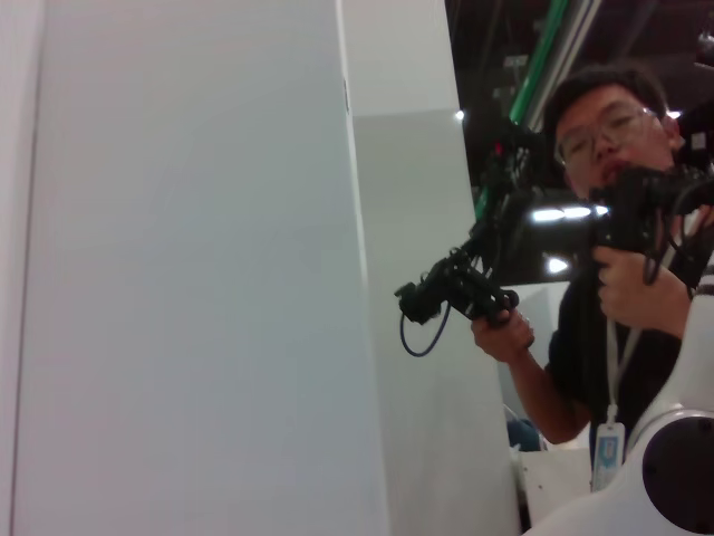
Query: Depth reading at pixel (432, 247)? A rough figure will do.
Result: about 168 centimetres
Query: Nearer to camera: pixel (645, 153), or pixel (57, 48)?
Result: pixel (57, 48)
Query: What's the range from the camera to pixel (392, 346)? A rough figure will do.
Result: about 161 centimetres
